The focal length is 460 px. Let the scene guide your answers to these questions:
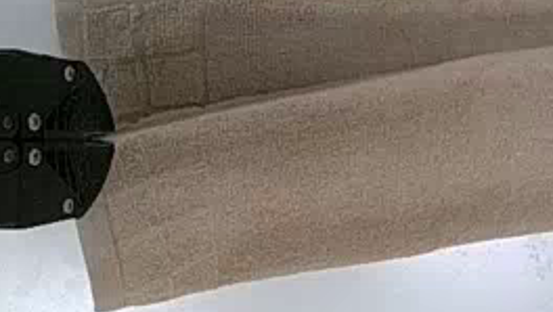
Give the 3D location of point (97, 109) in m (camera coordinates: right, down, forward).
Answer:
(-0.075, -0.019, 0.189)

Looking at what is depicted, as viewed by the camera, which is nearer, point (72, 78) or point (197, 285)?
point (72, 78)

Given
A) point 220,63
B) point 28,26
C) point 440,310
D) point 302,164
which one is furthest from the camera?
point 440,310

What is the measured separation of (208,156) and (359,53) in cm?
10.4

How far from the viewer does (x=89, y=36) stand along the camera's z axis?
0.712ft

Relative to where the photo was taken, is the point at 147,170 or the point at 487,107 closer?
the point at 147,170

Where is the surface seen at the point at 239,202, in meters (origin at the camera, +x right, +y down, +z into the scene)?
(-0.022, 0.027, 0.272)

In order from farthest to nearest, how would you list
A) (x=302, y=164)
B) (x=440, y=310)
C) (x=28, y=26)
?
(x=440, y=310) > (x=302, y=164) > (x=28, y=26)

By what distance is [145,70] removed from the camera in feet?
0.77

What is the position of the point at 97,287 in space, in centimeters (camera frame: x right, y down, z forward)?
(-10.8, 7.9, 27.4)

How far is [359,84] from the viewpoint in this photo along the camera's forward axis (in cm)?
26.3

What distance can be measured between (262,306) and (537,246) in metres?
0.22

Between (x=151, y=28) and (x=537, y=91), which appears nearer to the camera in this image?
(x=151, y=28)

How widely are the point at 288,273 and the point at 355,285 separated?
0.06 m

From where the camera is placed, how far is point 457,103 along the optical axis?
27.6 centimetres

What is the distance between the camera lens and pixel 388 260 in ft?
1.07

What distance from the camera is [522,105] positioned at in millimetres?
288

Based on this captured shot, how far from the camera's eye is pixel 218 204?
26.8cm

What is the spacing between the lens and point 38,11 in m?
0.20

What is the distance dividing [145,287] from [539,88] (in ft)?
0.90

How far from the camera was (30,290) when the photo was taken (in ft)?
0.87

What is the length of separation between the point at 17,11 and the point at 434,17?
0.22 m

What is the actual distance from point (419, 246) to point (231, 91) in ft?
0.56
